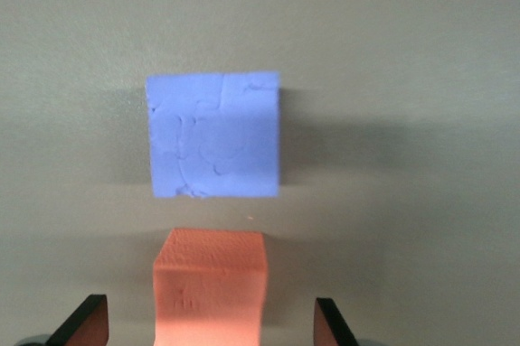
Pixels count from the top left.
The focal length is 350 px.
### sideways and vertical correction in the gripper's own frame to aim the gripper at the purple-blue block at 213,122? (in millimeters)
Right 1 mm, up 91 mm.

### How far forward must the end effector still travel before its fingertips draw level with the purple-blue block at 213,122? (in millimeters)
8 mm.

